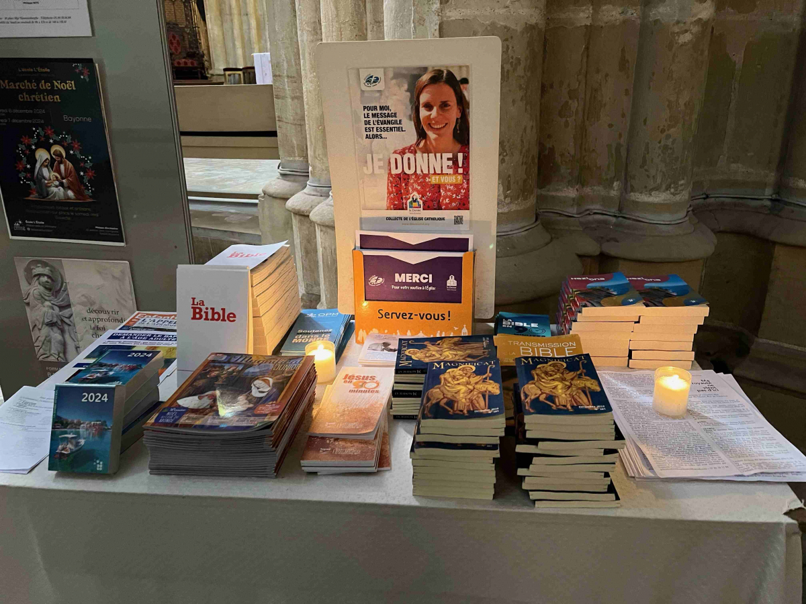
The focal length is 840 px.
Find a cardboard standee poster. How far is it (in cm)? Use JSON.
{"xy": [414, 145], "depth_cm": 140.5}
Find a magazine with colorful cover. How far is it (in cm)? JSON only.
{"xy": [232, 393], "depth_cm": 123.8}
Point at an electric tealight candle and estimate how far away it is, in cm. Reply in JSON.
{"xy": [672, 391], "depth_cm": 126.4}
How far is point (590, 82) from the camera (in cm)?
205.9
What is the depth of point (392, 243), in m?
1.461
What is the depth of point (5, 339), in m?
2.017
